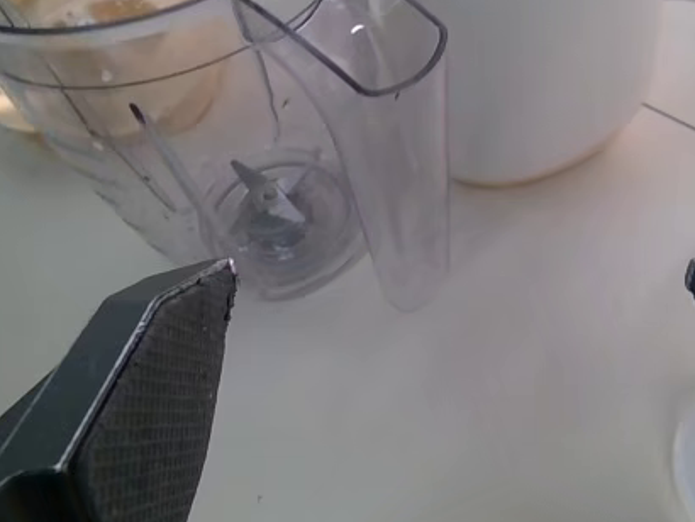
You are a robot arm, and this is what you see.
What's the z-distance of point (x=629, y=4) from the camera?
Approximately 24.6 cm.
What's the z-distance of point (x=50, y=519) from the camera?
Approximately 6.0 cm.
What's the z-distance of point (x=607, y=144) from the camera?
Approximately 33.3 cm.
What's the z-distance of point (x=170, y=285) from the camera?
Approximately 8.4 cm.
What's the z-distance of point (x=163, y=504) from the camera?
Approximately 7.4 cm.
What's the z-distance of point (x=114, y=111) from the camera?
Approximately 18.0 cm.
